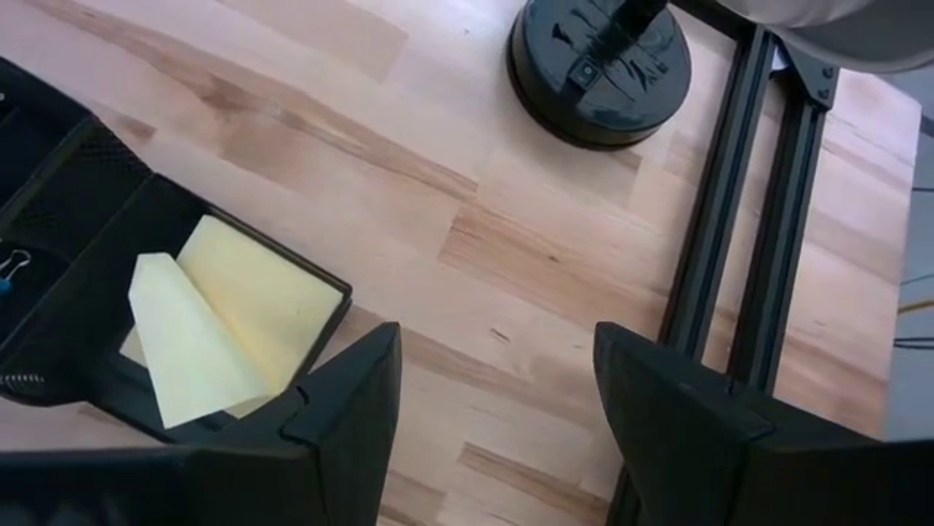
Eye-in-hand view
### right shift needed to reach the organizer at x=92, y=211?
Nope.

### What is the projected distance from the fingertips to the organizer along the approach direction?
Around 8.6 centimeters.

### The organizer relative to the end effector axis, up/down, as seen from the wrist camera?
Up: 0.8 centimeters.

